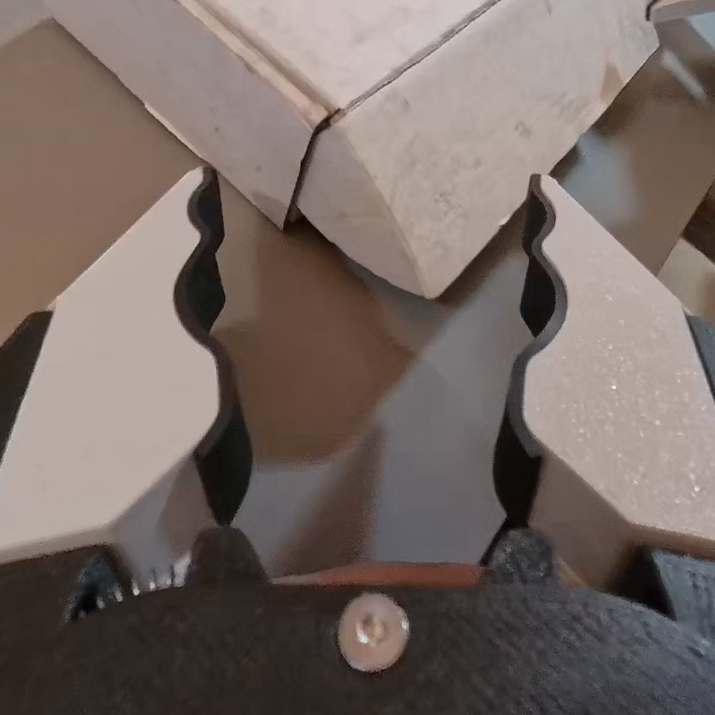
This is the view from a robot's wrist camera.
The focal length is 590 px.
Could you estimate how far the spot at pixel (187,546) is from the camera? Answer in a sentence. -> Relative to the camera, the spot at pixel (187,546) sits at a depth of 7.6 centimetres.
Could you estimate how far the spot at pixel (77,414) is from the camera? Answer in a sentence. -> Relative to the camera, the spot at pixel (77,414) sits at a depth of 7.9 centimetres.
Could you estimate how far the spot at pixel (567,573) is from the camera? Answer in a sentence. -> Relative to the camera, the spot at pixel (567,573) sits at a depth of 7.6 centimetres.
